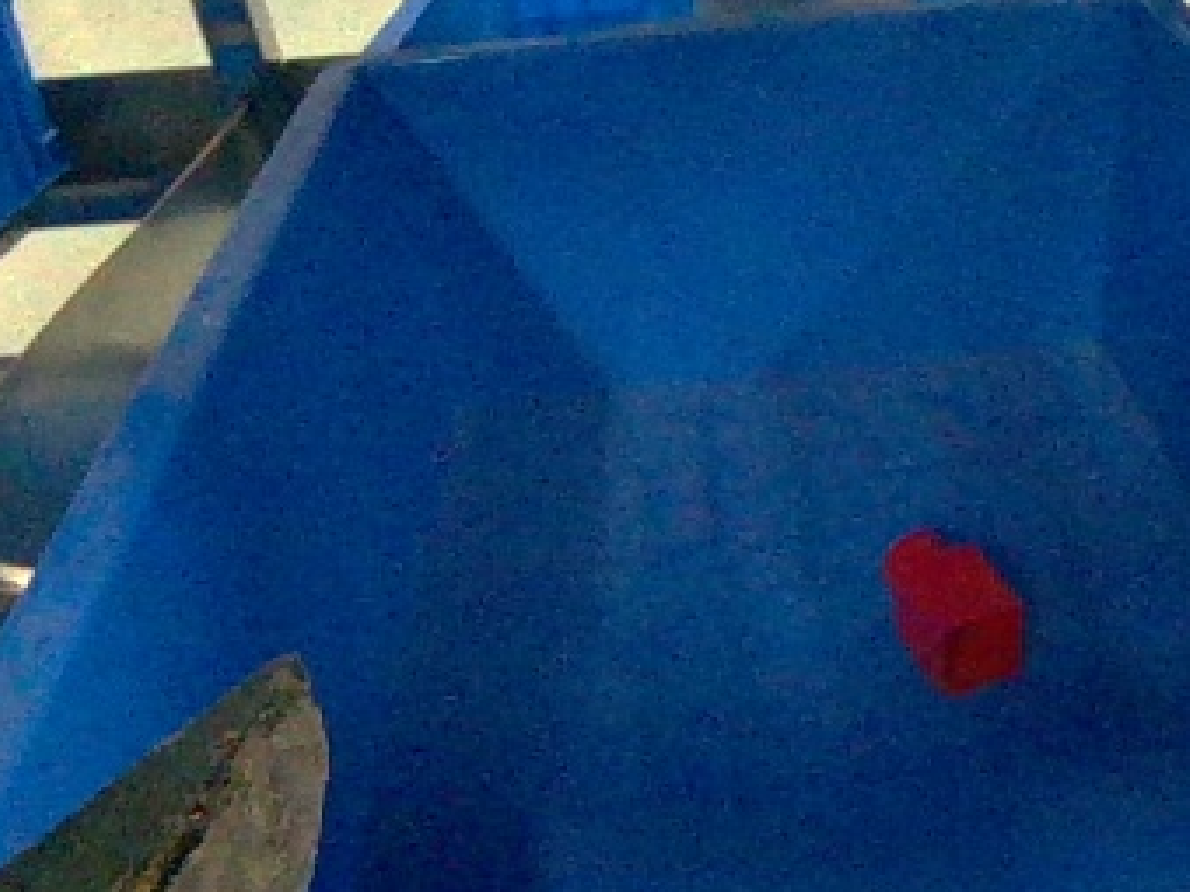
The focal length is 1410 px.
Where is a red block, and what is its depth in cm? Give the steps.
Position in the image: (957, 613)
Edges: (905, 536), (1003, 681)
Size in the image = sqrt((1003 - 905)^2 + (681 - 536)^2) = 175 px
Physical size: about 6.3 cm
Distance = focal length * physical size / size in the image = 1410 * 6.3 / 175 = 50.8 cm
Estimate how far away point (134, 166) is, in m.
1.042
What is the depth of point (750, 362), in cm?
67.0
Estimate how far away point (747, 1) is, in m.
0.835
